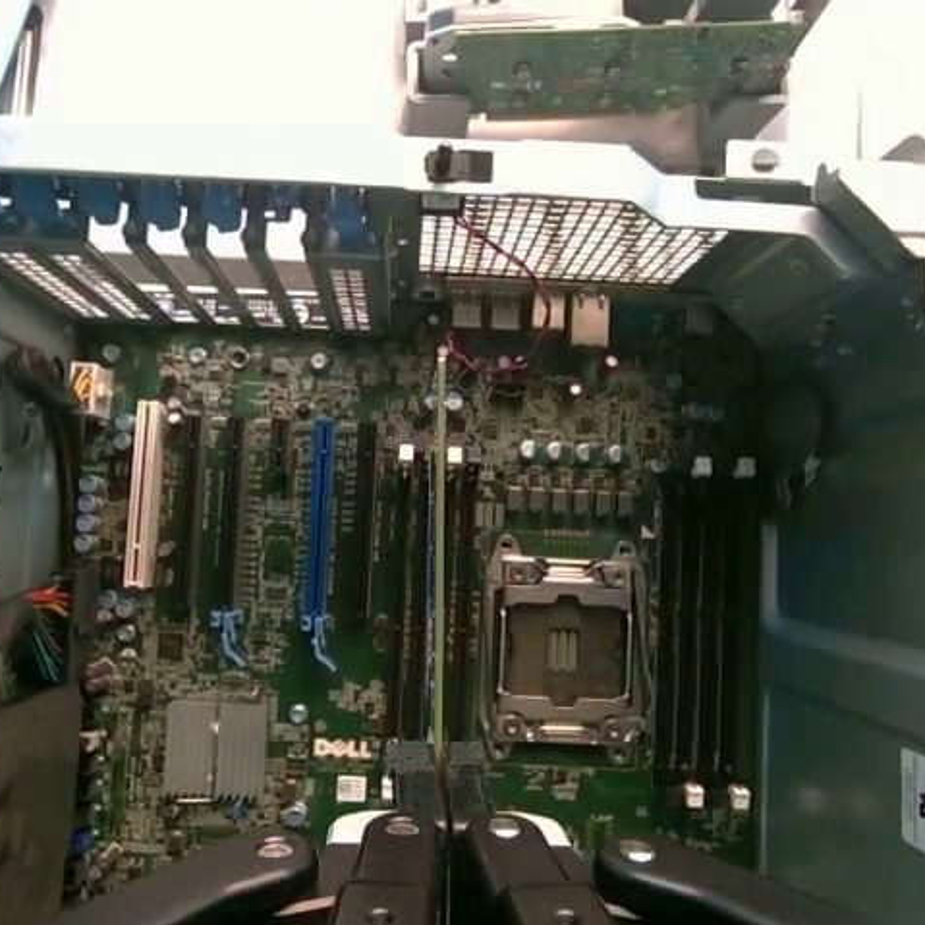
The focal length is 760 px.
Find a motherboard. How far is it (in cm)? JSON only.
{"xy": [533, 632], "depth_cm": 35.1}
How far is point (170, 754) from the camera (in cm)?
34.0
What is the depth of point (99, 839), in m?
0.345
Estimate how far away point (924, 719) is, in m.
0.240
